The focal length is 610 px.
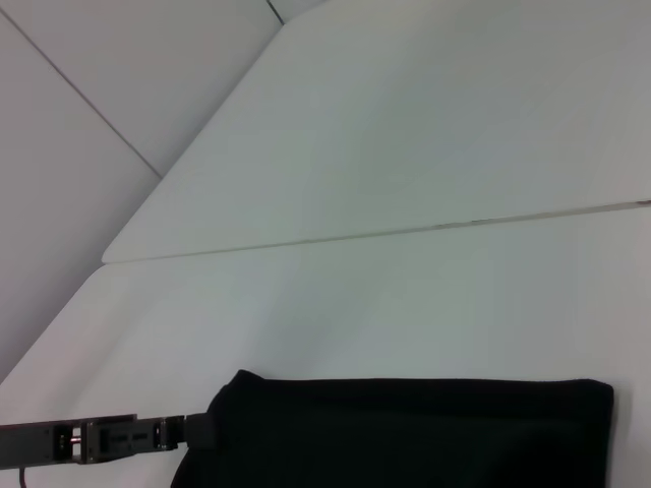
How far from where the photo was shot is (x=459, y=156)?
50.9 cm

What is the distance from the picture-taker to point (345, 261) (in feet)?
1.631

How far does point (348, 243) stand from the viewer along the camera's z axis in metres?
0.512

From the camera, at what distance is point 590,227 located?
1.226 feet

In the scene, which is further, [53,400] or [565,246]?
[53,400]

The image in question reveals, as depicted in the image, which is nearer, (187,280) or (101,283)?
(187,280)

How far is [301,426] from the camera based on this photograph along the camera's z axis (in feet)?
1.268

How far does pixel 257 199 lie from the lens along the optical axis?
0.679 m

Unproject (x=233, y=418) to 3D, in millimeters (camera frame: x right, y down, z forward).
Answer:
(-68, 120, 431)

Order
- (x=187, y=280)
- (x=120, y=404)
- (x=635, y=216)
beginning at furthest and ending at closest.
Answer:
(x=187, y=280), (x=120, y=404), (x=635, y=216)

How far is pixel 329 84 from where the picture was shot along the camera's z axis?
79.6 cm

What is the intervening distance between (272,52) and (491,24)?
19.70 inches

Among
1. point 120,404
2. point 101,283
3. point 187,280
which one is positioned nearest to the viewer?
point 120,404

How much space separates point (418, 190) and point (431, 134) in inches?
3.02

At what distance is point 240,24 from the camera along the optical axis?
3.432 feet

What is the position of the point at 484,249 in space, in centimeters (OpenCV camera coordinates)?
(10.2, 0.3, 41.2)

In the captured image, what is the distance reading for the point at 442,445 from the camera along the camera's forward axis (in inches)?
12.50

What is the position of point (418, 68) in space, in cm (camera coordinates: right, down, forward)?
(9.5, -19.3, 67.5)

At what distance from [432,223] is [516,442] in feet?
0.667

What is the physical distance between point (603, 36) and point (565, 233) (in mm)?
224

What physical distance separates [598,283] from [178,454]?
0.305 metres

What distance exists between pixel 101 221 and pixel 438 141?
21.58 inches

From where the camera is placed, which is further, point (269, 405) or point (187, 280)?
point (187, 280)
